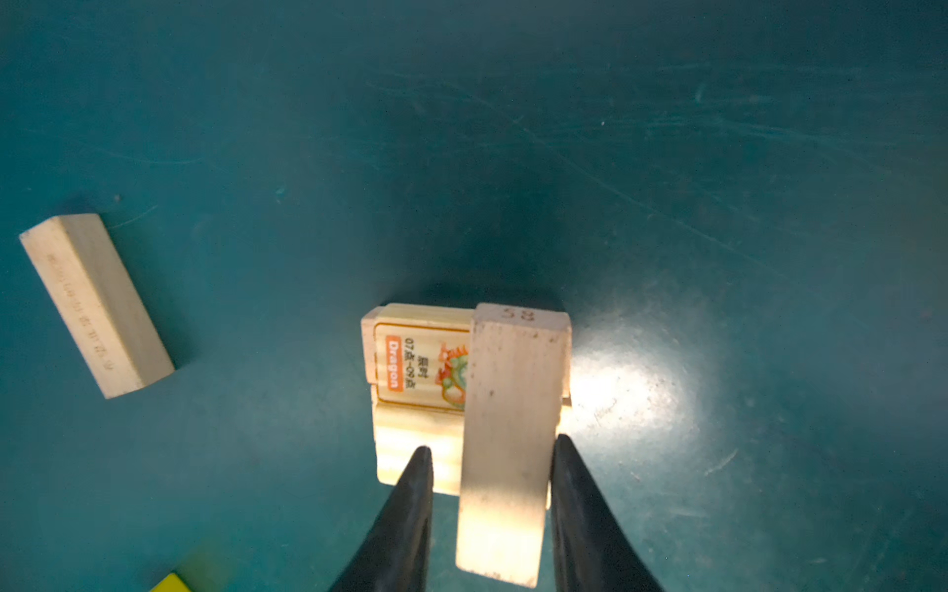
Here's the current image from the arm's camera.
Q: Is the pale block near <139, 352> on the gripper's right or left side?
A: Left
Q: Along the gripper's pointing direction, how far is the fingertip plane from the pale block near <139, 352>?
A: About 5.8 centimeters
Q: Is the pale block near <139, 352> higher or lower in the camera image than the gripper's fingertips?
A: Higher
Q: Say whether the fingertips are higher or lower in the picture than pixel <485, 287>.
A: Lower
